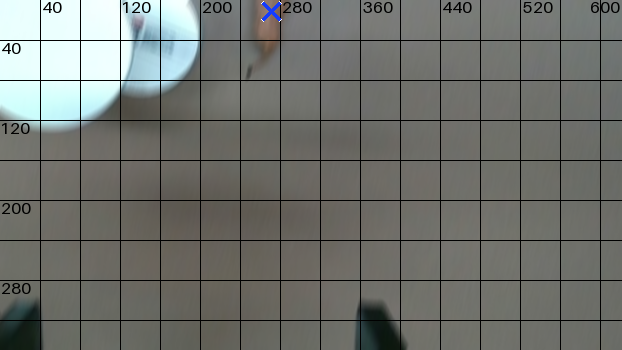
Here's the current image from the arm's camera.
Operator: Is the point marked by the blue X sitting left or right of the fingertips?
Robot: Pretty sure it's right.
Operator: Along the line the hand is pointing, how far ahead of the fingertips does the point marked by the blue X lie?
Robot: I'd say 35.4 centimetres.
